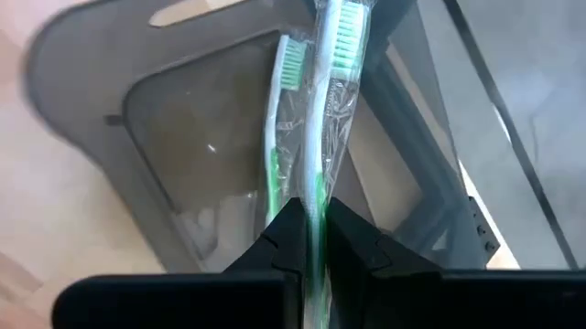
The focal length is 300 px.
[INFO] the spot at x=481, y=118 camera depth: 146.6cm
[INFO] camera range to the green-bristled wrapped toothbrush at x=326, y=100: 10.7cm
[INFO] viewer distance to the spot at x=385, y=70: 20.2cm
